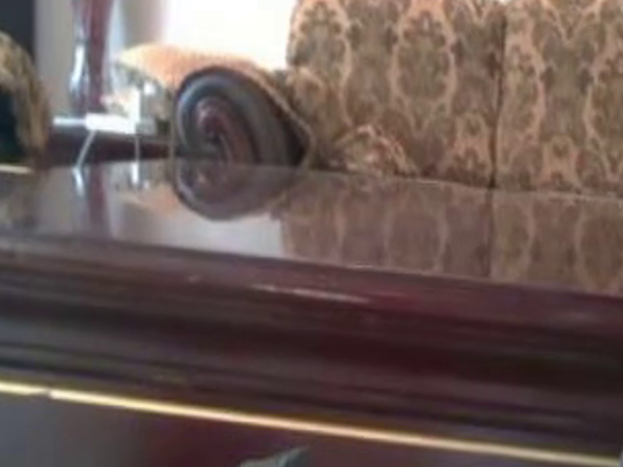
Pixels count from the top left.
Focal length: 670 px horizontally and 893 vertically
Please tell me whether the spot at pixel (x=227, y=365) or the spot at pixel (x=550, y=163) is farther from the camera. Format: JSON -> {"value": "spot at pixel (x=550, y=163)"}
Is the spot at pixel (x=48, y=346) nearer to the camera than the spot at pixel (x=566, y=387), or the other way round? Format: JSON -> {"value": "spot at pixel (x=566, y=387)"}
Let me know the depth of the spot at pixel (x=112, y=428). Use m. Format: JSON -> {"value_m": 0.621}
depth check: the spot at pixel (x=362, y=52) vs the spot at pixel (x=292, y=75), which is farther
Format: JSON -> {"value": "spot at pixel (x=362, y=52)"}
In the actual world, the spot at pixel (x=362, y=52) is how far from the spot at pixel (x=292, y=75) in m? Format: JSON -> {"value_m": 0.448}
